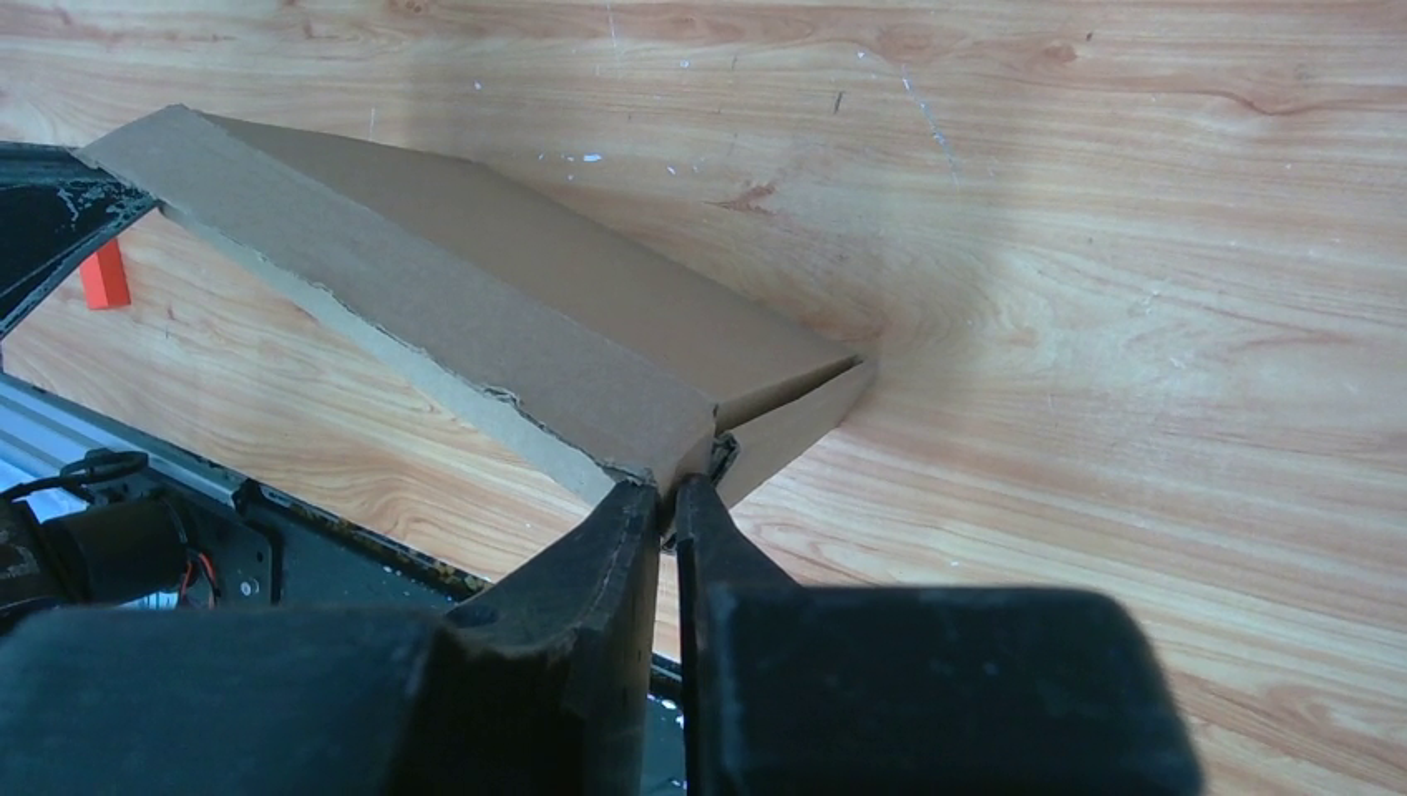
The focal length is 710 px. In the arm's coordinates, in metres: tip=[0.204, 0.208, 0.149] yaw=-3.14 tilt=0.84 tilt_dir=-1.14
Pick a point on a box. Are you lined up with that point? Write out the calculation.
Box: pixel (481, 282)
Where the gripper would land if it went straight down: (834, 397)
Offset right in the picture ≈ -0.049 m
Offset up in the picture ≈ 0.042 m
Picture right, in the arm's axes = (cos(yaw), sin(yaw)) = (cos(-3.14), sin(-3.14)) = (-1.000, -0.002)
Picture up, in the arm's axes = (-sin(yaw), cos(yaw)) = (0.002, -1.000)
Move = offset right · picture right + offset up · picture up = -0.049 · (-1.000, -0.002) + 0.042 · (0.002, -1.000) = (0.049, -0.042) m
Goal = tip + move = (0.204, 0.208) + (0.049, -0.042) = (0.253, 0.166) m
Distance to move = √(0.049² + (-0.042)²) = 0.065 m
Lined up (within 0.02 m)? 0.065 ≥ 0.02, so no
